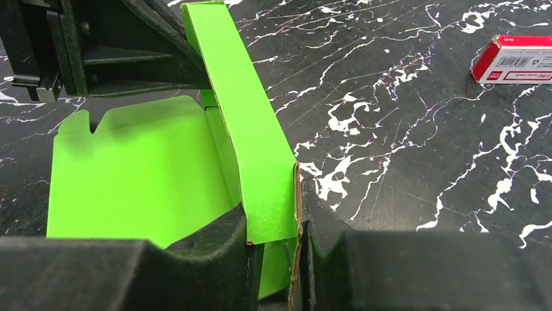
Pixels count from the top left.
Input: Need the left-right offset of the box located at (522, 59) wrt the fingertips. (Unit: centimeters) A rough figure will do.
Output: About 19 cm to the right.
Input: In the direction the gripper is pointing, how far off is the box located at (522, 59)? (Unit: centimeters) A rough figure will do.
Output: Approximately 13 cm.
